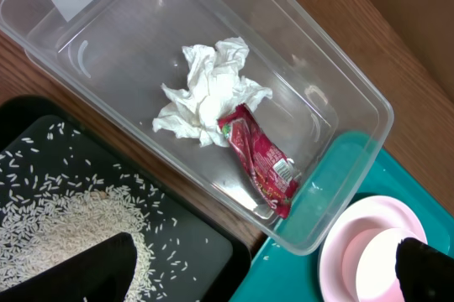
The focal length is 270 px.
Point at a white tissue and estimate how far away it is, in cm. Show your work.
Position in the image: (220, 91)
Opposite edges: (200, 143), (233, 38)
Size in pixels = sqrt((233 - 200)^2 + (143 - 38)^2) = 110 px
Actual size ≈ 12.3 cm
Distance from the camera = focal length * actual size / size in pixels = 270 * 12.3 / 110 = 30.2 cm
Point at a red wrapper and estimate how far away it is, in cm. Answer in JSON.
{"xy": [267, 166], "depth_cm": 31.7}
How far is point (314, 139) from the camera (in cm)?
36.9
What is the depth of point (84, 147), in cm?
27.6
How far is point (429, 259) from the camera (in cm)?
7.8
